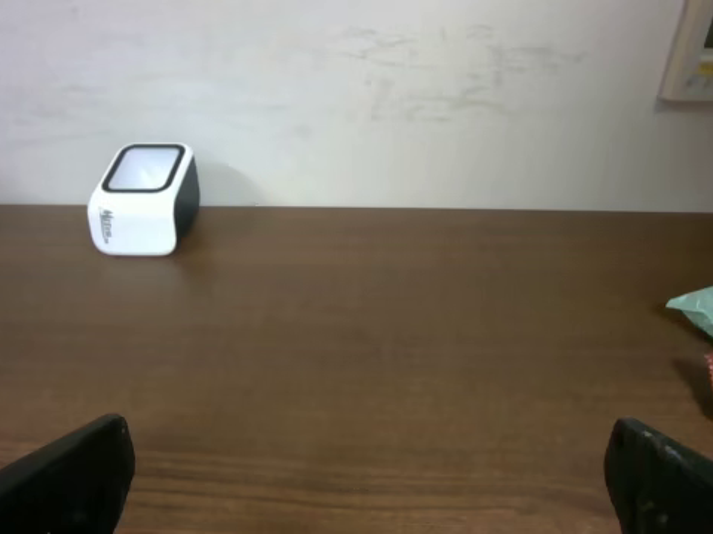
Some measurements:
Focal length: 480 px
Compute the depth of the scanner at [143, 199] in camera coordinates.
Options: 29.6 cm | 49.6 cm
49.6 cm
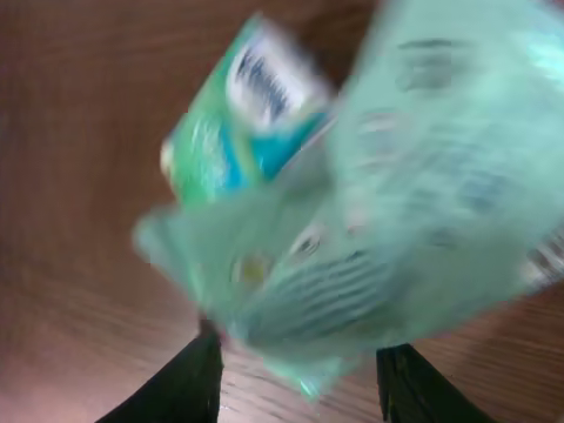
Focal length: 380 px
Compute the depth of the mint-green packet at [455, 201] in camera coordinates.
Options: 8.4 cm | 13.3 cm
8.4 cm
